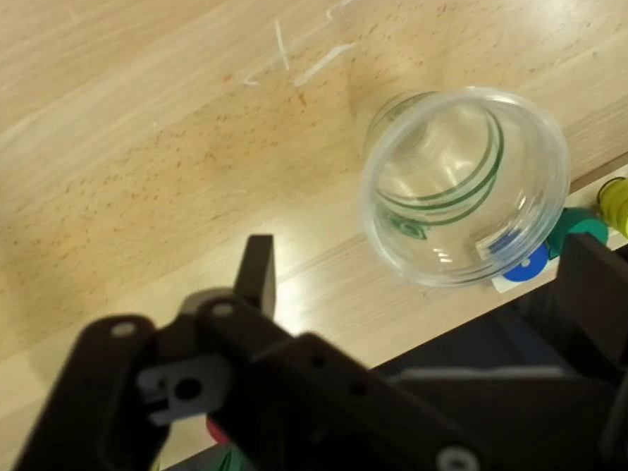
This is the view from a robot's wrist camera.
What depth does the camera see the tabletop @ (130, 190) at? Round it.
13 inches
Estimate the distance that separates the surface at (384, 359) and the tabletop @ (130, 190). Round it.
9 inches
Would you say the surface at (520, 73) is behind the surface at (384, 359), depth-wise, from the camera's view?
No
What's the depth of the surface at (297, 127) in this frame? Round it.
13 inches
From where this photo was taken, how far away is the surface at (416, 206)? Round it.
14 inches
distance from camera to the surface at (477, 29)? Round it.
12 inches
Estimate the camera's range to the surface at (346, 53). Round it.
12 inches
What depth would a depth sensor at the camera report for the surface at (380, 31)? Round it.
12 inches
